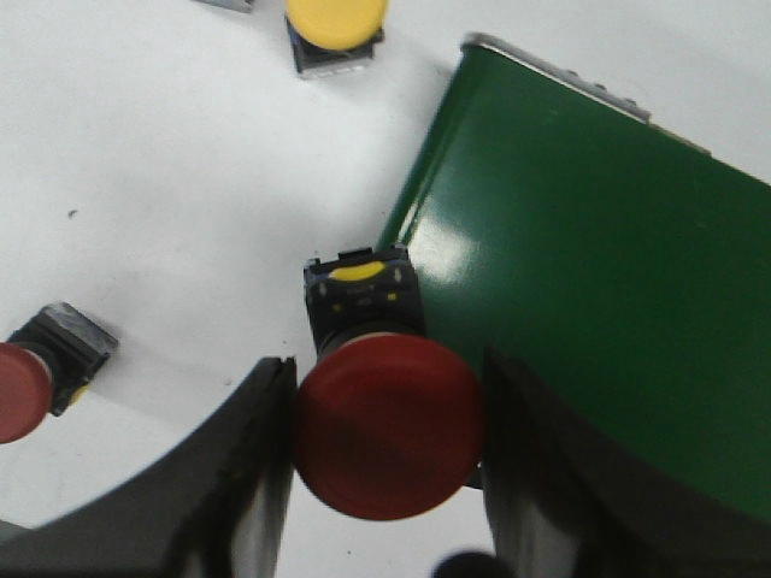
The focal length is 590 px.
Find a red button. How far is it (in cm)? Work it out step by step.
Location: (389, 410)
Endpoints: (294, 427), (483, 427)
Span in the image = 483 - 294 = 189 px
True span ≈ 3.6 cm
Distance = focal length · true span / span in the image = 590 · 3.6 / 189 = 11.2 cm
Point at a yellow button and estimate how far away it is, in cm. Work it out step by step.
Location: (335, 24)
Endpoints: (292, 25), (381, 25)
Span in the image = 381 - 292 = 89 px
True span ≈ 3.3 cm
Distance = focal length · true span / span in the image = 590 · 3.3 / 89 = 21.9 cm
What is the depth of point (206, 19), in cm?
28.5
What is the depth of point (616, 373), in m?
0.253
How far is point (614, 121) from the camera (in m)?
0.240
